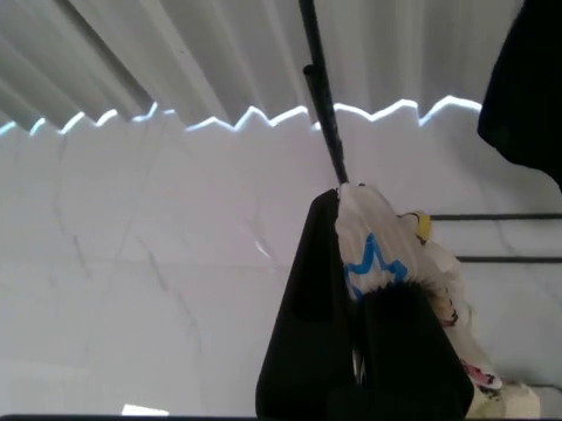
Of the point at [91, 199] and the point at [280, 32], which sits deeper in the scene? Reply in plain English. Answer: The point at [91, 199], I'd say.
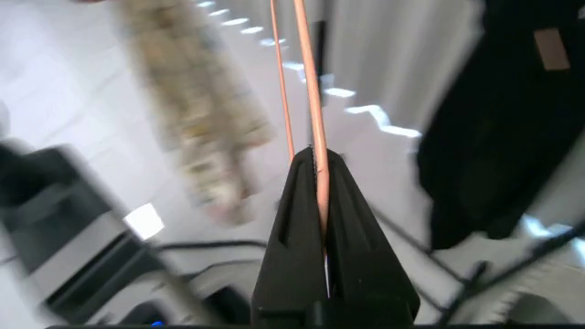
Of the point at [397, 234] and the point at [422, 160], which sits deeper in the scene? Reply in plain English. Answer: The point at [397, 234], I'd say.
